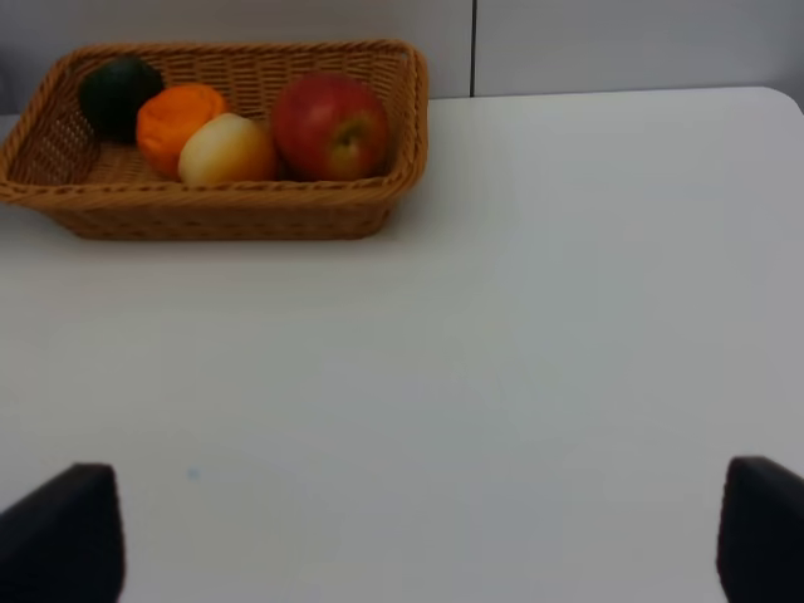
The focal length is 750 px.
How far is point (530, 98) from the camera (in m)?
0.69
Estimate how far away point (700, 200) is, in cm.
58.0
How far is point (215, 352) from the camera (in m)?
0.49
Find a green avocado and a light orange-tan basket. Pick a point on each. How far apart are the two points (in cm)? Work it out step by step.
Green avocado: pixel (117, 92), depth ~ 59.4 cm
Light orange-tan basket: pixel (228, 217), depth ~ 53.0 cm
Difference across the image ~ 14.4 cm
Depth difference = 59.4 - 53.0 = 6.4 cm
Distance = sqrt(difference across the image**2 + depth difference**2) = sqrt(14.4**2 + 6.4**2) = 15.8 cm
